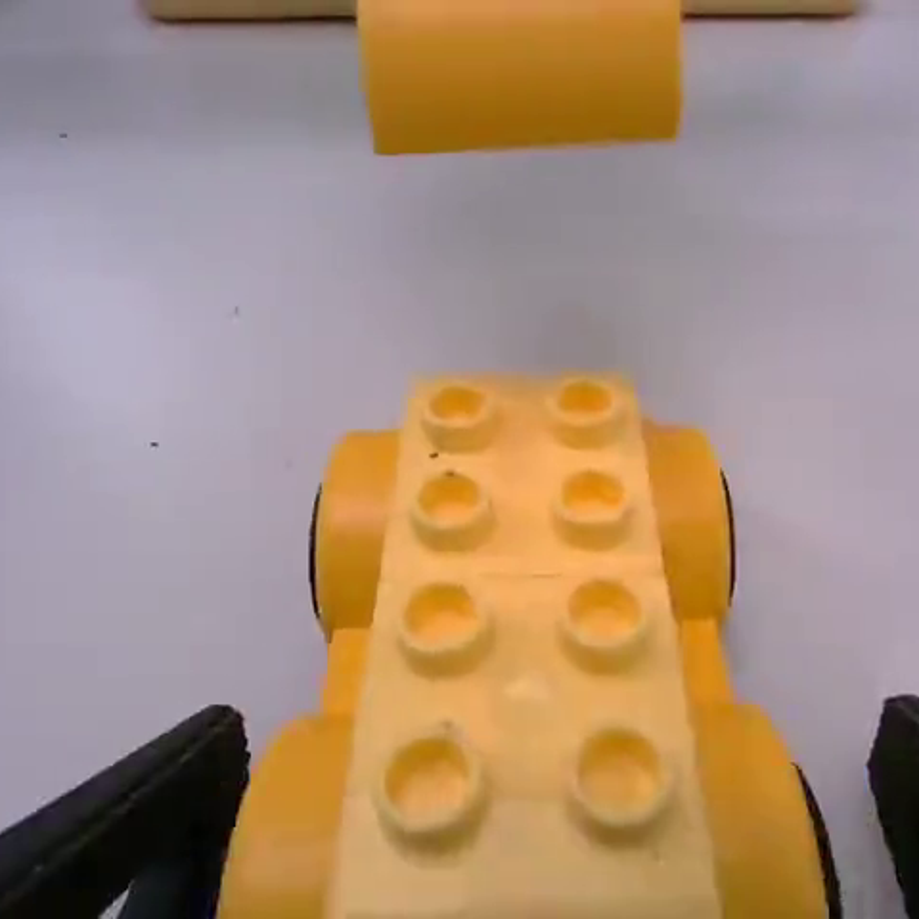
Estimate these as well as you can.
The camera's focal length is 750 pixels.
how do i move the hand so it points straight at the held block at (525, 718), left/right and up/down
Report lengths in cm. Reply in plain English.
0.4 centimetres left and 2.1 centimetres up, then it's aligned.
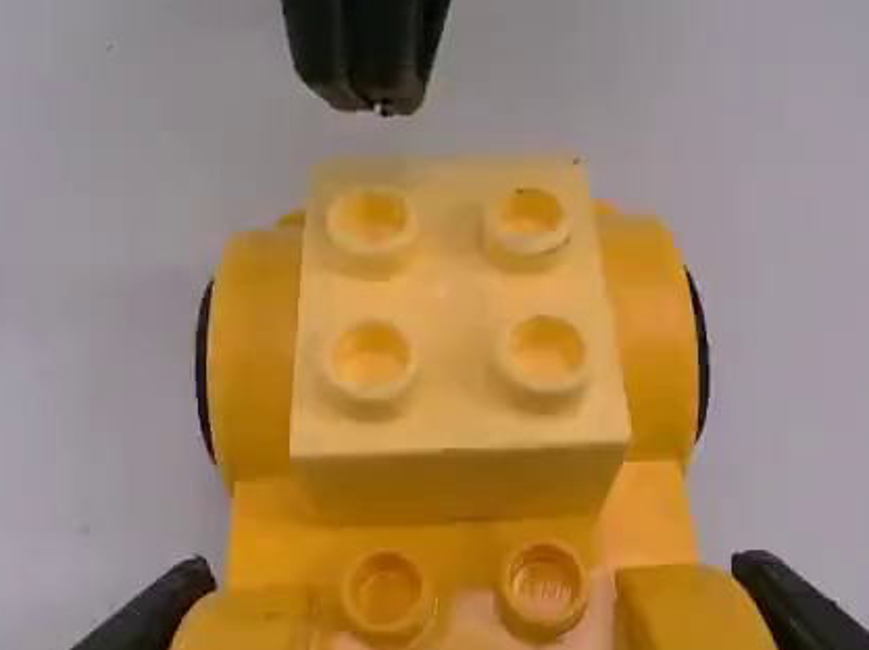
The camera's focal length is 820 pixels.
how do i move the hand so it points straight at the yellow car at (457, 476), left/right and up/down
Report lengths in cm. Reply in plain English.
0.2 centimetres left and 2.3 centimetres up, then it's aligned.
